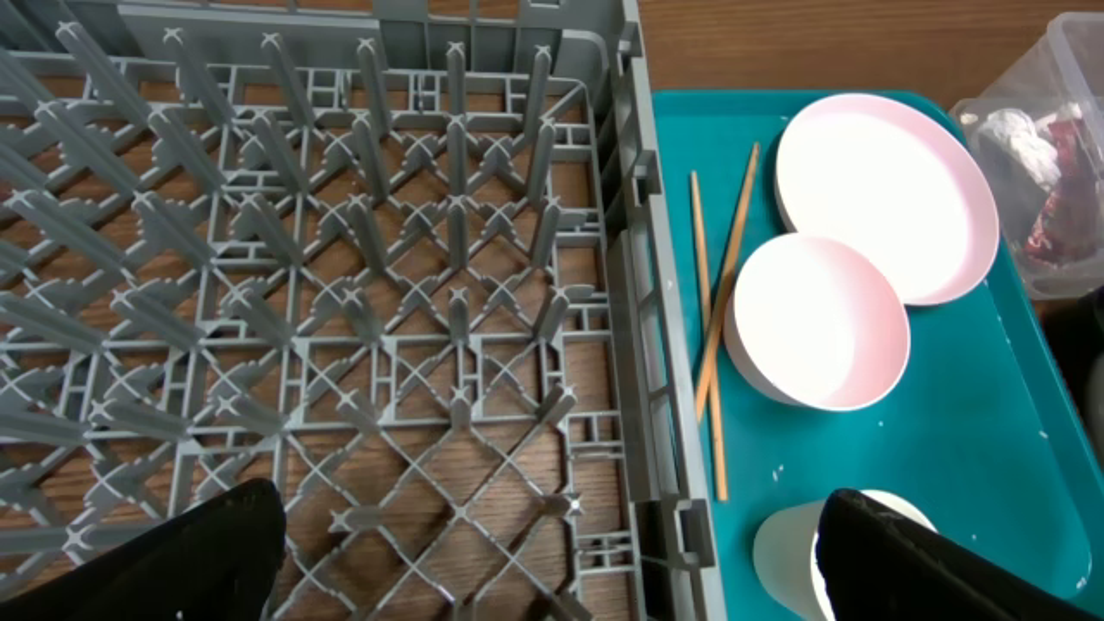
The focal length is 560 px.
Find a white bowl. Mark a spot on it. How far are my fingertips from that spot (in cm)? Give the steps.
Where the fingertips would meet: at (548, 510), depth ≈ 9.5 cm
White bowl: at (815, 313), depth ≈ 39.3 cm
Forward = object depth - fingertip depth = 39.3 - 9.5 = 29.8 cm
Right of the fingertips ≈ 18.4 cm
Down from the fingertips ≈ -3.3 cm
Distance = √(forward² + right² + down²) = √(29.8² + 18.4² + (-3.3)²) = 35.2 cm
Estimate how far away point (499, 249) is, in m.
0.39
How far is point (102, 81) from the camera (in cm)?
33.3
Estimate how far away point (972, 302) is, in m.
0.43
